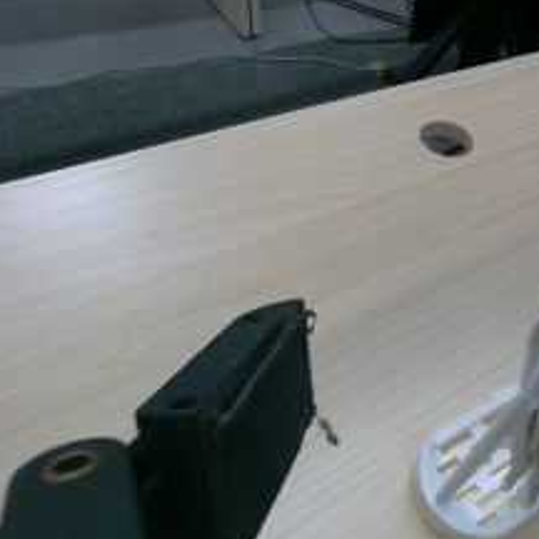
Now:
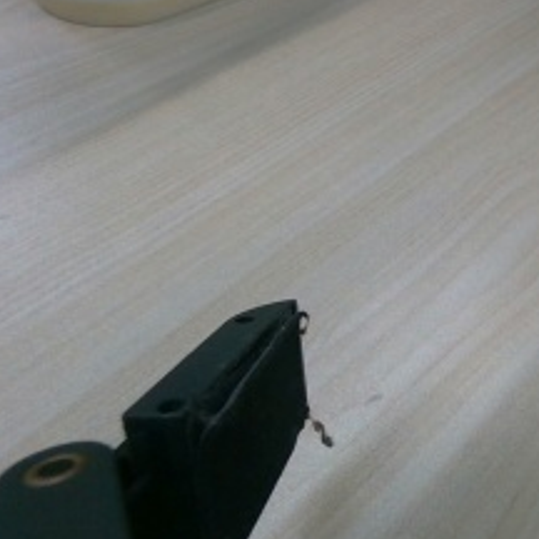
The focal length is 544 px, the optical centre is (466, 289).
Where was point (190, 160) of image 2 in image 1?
out of view
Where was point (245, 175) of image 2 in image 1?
out of view
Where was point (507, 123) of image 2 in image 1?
out of view
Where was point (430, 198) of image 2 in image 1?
out of view
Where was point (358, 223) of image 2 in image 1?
out of view
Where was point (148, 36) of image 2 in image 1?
out of view
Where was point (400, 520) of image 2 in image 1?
out of view
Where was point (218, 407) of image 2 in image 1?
on the gripper
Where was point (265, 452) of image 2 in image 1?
on the gripper
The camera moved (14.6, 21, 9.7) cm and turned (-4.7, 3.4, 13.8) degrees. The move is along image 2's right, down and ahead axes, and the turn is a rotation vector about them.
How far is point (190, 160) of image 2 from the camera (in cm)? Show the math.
In image 1: out of view, so can't triangulate
Depth by eye ≈ 17.0 cm
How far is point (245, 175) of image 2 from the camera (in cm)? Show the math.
In image 1: out of view, so can't triangulate
Depth by eye ≈ 16.9 cm
